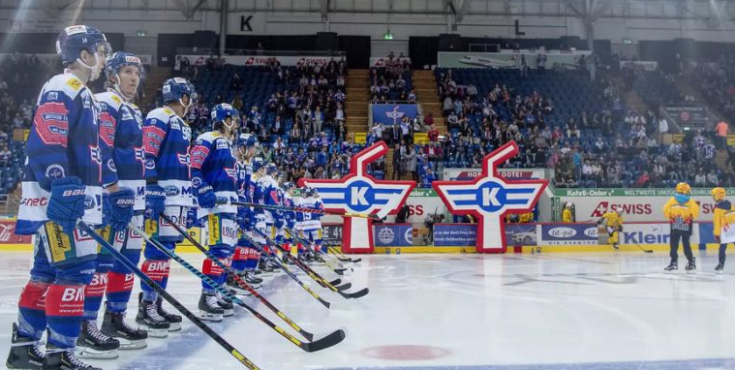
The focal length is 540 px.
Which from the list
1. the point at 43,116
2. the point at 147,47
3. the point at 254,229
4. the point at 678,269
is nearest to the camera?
the point at 43,116

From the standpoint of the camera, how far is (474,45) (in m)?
31.7

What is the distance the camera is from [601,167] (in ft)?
70.2

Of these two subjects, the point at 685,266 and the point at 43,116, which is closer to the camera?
the point at 43,116

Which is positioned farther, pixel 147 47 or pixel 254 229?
pixel 147 47

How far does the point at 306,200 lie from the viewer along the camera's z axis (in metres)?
13.8

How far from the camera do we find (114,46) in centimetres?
3149

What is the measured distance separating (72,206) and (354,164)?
1412cm

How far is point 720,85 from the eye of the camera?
98.5 ft

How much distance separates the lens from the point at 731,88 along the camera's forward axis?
29557 millimetres

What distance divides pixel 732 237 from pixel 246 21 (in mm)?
28429

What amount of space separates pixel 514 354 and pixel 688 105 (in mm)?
29695

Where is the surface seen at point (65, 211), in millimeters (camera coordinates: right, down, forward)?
(-1565, 138, 2836)

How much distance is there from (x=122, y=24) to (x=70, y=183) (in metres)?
33.9

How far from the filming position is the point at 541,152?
21.2 m

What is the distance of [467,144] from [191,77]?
15.6 metres

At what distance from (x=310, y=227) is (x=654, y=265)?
7.84 metres

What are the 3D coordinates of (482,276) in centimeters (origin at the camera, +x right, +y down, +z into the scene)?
(209, 166, 987)

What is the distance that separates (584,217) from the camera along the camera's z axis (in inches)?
778

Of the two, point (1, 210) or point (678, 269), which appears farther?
point (1, 210)

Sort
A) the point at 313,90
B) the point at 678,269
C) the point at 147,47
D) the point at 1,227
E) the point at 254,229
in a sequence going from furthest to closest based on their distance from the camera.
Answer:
the point at 147,47, the point at 313,90, the point at 1,227, the point at 678,269, the point at 254,229

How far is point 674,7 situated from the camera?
3375 centimetres

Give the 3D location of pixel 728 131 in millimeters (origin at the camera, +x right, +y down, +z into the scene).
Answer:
(17869, -2659, 26777)
